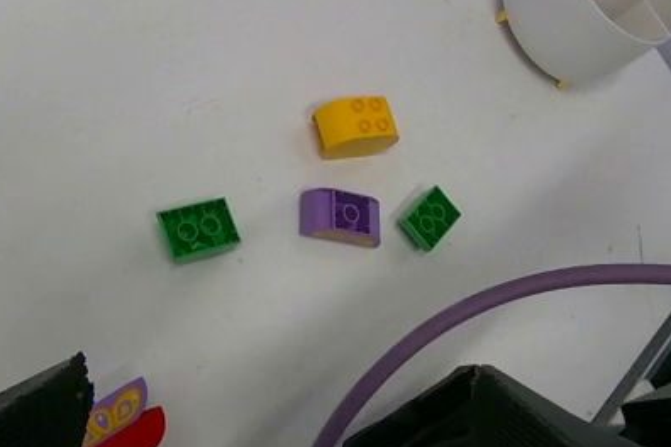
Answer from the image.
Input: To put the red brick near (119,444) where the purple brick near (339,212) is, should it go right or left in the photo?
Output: right
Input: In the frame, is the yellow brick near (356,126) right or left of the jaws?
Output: right
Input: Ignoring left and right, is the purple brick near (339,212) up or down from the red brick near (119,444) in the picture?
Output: up
